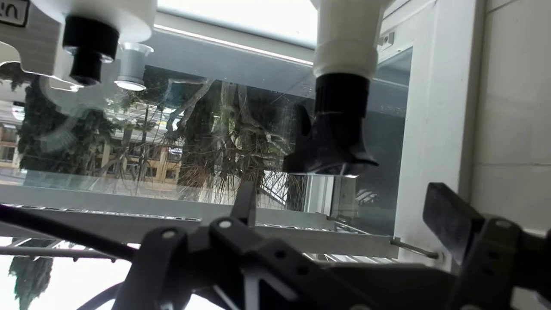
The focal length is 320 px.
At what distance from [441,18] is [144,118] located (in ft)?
1.73

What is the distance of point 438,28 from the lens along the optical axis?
0.39 m

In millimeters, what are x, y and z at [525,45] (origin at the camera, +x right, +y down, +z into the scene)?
(225, -100, 286)

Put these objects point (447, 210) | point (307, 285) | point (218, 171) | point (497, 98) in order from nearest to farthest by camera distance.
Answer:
1. point (307, 285)
2. point (447, 210)
3. point (497, 98)
4. point (218, 171)

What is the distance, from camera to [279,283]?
0.270 ft

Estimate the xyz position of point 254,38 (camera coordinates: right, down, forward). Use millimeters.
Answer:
(-43, -224, 597)

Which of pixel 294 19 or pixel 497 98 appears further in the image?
pixel 294 19

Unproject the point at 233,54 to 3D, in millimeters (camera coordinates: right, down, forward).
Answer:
(-85, -201, 625)

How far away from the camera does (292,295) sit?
3.08 inches

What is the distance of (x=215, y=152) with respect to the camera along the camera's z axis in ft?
2.16

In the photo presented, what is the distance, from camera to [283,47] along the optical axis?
24.23 inches

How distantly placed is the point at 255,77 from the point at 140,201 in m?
0.36

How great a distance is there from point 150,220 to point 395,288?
0.24 metres

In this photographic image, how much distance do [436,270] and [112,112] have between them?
0.64 m

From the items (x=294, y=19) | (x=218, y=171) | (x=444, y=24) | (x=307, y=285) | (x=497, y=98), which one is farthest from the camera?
(x=218, y=171)

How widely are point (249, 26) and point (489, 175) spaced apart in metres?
0.44

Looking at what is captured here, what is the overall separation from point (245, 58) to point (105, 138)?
1.016 feet

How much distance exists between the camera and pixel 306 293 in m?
0.07

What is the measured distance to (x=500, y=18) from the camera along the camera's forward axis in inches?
12.42

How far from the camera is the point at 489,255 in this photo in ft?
0.29

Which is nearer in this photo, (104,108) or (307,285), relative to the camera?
(307,285)

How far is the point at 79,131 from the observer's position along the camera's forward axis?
23.09 inches

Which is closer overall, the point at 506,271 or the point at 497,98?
the point at 506,271
